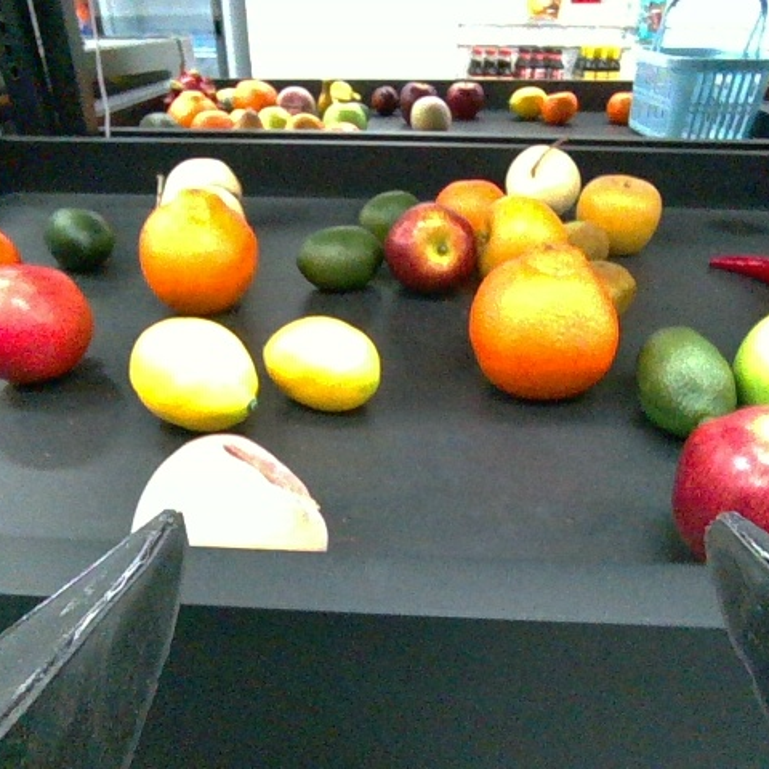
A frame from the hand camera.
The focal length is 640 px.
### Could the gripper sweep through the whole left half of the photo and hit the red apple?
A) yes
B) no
A

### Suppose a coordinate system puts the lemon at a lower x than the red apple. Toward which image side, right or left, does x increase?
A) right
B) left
B

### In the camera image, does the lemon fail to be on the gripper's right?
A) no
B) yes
B

